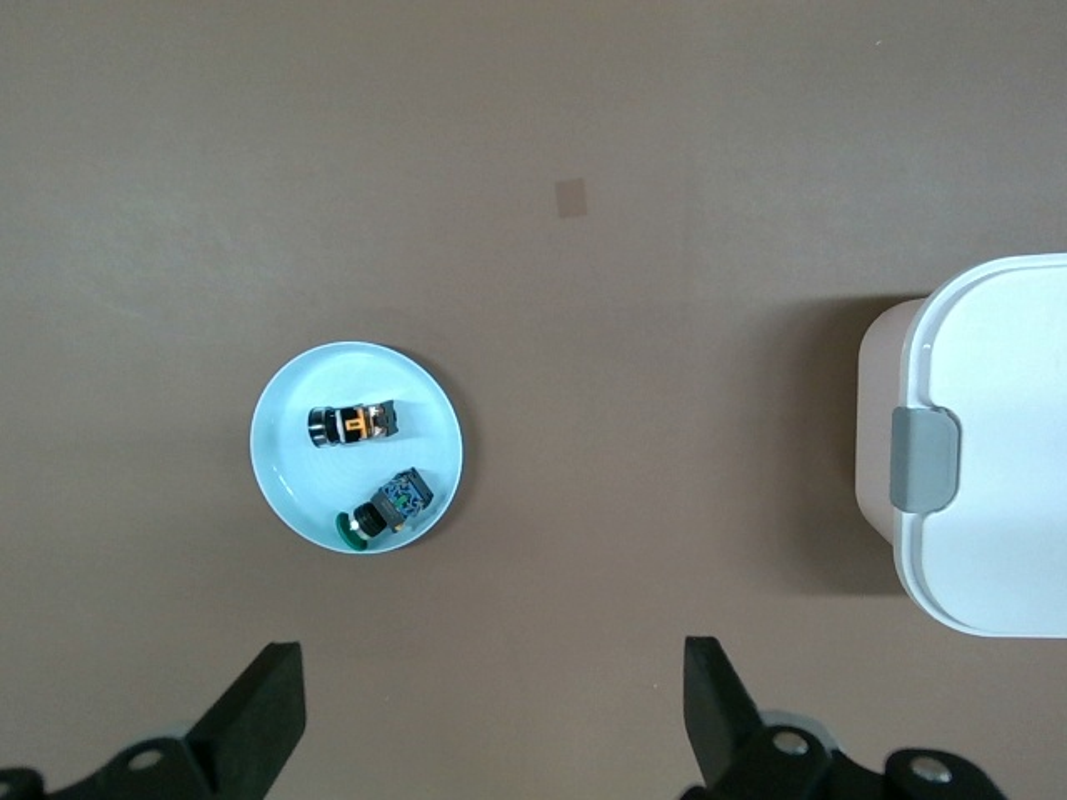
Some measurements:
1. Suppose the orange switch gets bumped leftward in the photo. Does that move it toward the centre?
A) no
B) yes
A) no
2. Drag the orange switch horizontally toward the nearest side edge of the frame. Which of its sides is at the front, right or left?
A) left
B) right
A) left
